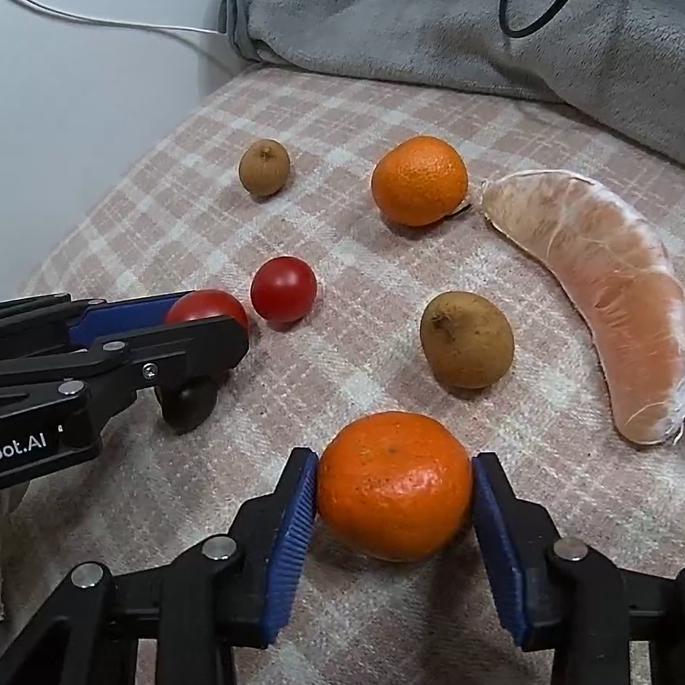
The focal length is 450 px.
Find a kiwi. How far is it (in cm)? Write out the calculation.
Position in the image: (467, 341)
Endpoints: (467, 292), (467, 388)
Size in pixels = 388 - 292 = 96 px
Real size: about 2.8 cm
Depth = focal length * real size / size in pixels = 450 * 2.8 / 96 = 13.1 cm
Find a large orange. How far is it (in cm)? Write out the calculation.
Position in the image: (394, 473)
Endpoints: (317, 478), (470, 493)
Size in pixels = sqrt((470 - 317)^2 + (493 - 478)^2) = 154 px
Real size: about 3.8 cm
Depth = focal length * real size / size in pixels = 450 * 3.8 / 154 = 11.1 cm
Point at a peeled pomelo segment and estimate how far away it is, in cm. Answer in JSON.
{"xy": [606, 255], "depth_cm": 13.0}
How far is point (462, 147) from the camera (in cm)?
19.3
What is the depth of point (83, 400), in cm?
8.7
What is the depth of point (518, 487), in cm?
12.5
